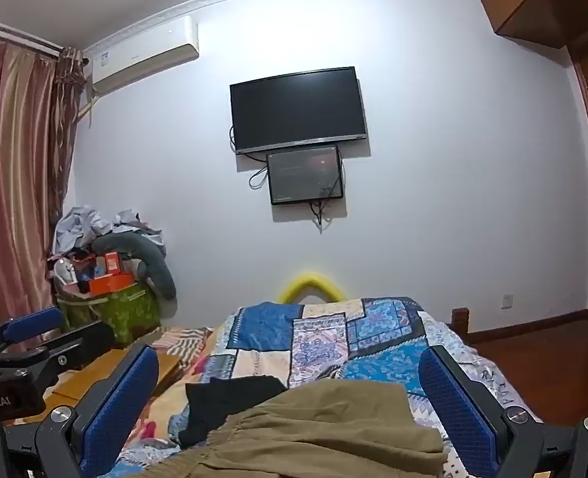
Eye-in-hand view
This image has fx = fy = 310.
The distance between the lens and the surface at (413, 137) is 1.60 metres.
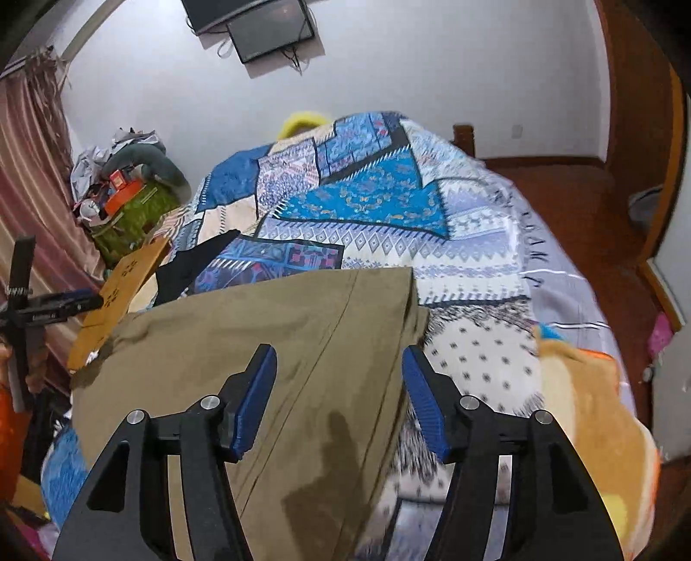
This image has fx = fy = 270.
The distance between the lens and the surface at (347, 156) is 0.56 metres.
